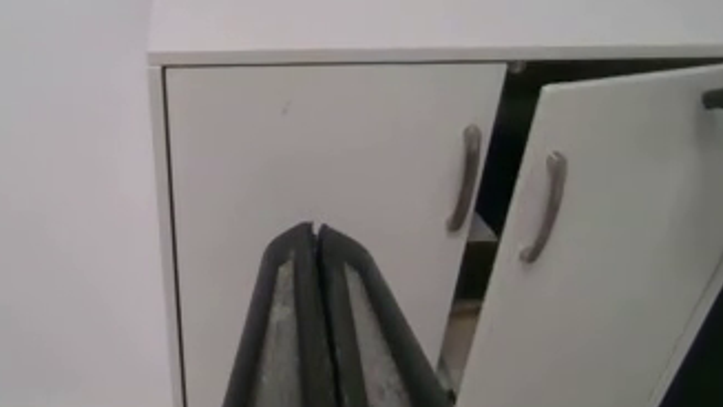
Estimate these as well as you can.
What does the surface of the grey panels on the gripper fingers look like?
mottled, rough-looking grey

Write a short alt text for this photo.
A robot gripper faces a white cabinet whose right door is ajar.

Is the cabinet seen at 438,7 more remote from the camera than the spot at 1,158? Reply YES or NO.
NO.

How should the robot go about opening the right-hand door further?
Grip its curved handle and pull gently, letting the door swing on its hinges.

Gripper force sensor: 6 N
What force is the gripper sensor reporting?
6 N

